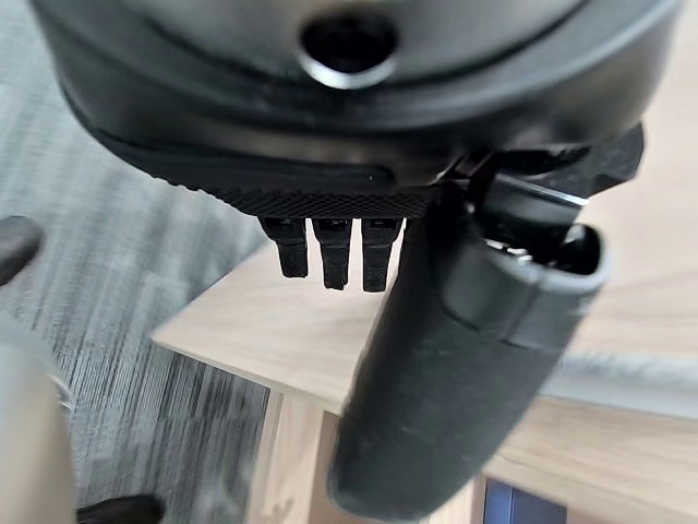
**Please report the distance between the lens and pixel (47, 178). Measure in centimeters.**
About 52.1 centimeters.

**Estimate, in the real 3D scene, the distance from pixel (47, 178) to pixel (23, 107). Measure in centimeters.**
About 11.2 centimeters.

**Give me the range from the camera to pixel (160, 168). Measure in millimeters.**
About 58 millimeters.

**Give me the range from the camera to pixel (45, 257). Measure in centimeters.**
About 51.6 centimeters.

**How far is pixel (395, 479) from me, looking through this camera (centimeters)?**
About 7.4 centimeters.

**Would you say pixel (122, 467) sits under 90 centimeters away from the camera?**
Yes.

